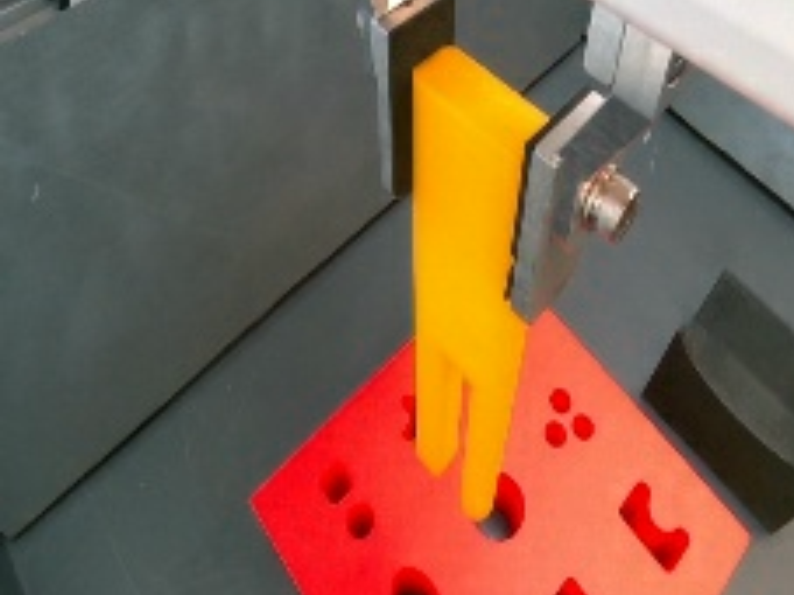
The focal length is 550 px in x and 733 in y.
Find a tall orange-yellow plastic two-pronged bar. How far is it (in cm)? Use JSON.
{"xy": [470, 131], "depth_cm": 13.0}
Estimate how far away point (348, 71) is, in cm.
46.3
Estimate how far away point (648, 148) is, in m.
0.550
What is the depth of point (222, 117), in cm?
41.4
